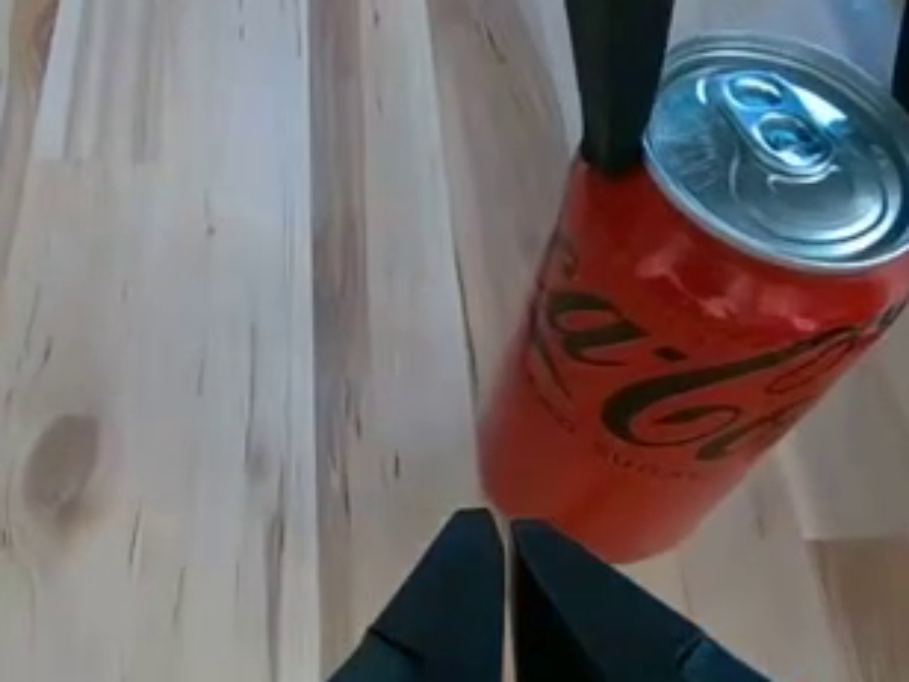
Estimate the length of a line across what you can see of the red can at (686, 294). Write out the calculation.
Physical size: about 5.6 cm
Edge pixels: (567, 191), (810, 402)
Apparent size = sqrt((810 - 567)^2 + (402 - 191)^2) = 322 px
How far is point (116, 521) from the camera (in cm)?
24.2
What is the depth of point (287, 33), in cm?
34.3
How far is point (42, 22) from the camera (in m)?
0.332
